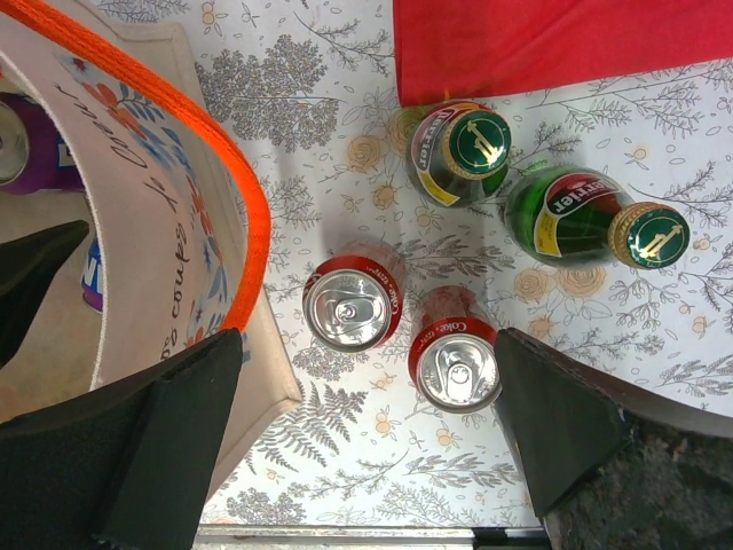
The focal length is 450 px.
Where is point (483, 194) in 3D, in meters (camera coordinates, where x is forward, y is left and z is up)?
(0.257, -0.065, 0.049)

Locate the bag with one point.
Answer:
[149,252]

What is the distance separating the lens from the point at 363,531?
1.454 ft

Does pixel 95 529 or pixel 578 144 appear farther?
pixel 578 144

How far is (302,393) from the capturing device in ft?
1.376

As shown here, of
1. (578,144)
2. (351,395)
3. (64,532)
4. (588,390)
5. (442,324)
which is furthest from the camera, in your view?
(351,395)

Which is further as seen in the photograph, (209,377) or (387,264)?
(387,264)

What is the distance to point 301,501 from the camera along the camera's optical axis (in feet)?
1.457

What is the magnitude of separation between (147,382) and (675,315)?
1.335 ft

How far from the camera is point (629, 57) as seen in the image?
12.84 inches

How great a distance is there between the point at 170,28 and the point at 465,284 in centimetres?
32.4

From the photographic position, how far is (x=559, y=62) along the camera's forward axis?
0.329 m

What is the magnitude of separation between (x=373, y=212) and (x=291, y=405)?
19.5 cm

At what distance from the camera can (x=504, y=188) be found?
1.194 feet

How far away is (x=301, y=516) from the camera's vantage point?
0.447 m

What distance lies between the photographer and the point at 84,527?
0.071 m

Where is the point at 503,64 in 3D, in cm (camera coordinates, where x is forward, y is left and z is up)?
(33.2, -9.9, 16.1)

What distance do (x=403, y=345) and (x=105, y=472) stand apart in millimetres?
333
